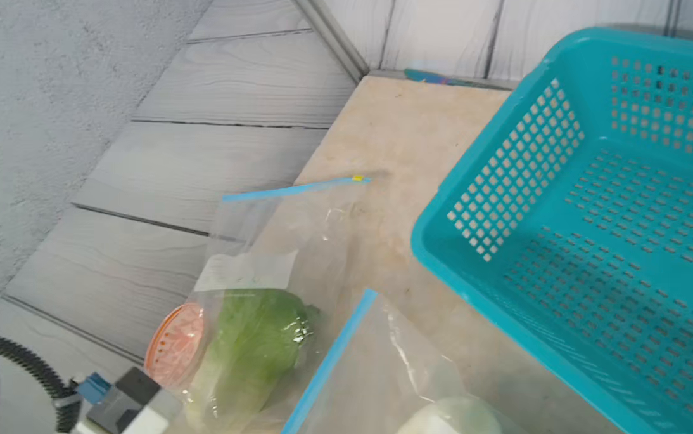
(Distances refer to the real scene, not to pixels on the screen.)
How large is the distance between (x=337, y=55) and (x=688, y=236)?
560 millimetres

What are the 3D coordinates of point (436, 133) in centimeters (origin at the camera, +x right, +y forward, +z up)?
(12.5, 56.2, 10.3)

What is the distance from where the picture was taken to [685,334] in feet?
0.954

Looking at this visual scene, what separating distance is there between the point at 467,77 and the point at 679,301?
15.09 inches

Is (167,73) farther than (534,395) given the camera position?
Yes

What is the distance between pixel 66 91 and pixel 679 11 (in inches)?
25.71

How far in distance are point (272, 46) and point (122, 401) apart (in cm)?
52.2

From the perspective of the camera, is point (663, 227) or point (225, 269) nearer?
point (663, 227)

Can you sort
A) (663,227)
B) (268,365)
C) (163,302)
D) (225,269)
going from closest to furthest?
(663,227) < (268,365) < (225,269) < (163,302)

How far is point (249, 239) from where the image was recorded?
2.094 ft

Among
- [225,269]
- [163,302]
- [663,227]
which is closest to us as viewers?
[663,227]

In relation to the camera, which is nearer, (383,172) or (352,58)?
(383,172)

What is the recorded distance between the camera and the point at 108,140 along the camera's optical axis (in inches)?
23.79

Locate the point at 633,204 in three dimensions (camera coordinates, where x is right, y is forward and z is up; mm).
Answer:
(267, 358, 11)

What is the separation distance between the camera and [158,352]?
0.606 m

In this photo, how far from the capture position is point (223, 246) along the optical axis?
2.148ft

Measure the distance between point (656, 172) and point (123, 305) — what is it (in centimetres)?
69.2

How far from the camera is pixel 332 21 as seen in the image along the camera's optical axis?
679 mm

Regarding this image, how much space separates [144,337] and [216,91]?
356mm

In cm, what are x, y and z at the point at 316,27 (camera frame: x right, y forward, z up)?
(-4.0, 68.2, 27.1)

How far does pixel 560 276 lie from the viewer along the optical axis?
0.369 m

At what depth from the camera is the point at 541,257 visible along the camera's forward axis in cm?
38.9

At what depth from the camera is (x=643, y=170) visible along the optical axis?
1.195 ft
